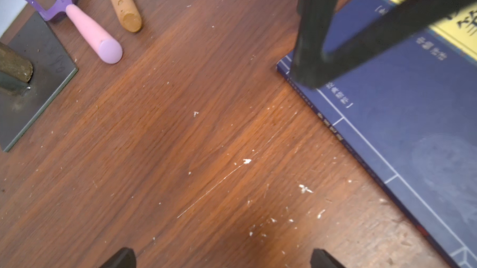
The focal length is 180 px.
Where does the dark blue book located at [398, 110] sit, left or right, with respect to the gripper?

Easy: right.

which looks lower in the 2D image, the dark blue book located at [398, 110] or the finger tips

In the 2D image, the finger tips appear lower than the dark blue book located at [398, 110].

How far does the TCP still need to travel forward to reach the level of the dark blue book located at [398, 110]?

I'd say 6.5 centimeters.

